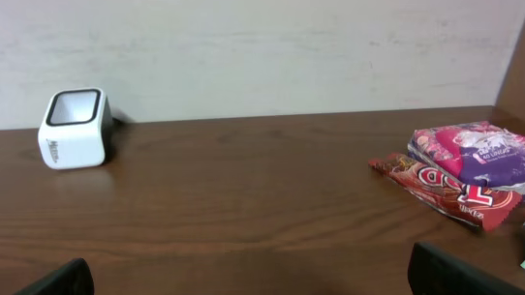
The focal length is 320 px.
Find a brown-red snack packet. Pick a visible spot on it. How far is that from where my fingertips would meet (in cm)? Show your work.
Where the fingertips would meet: at (240, 279), depth ≈ 9.5 cm
Brown-red snack packet: at (475, 204), depth ≈ 31.3 cm
Ahead = object depth - fingertip depth = 31.3 - 9.5 = 21.8 cm
Right of the fingertips ≈ 23.5 cm
Down from the fingertips ≈ 0.6 cm
Straight-line distance = √(ahead² + right² + down²) = √(21.8² + 23.5² + 0.6²) = 32.1 cm
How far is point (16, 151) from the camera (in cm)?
52.8
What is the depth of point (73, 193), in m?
0.419
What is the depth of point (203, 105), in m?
0.600
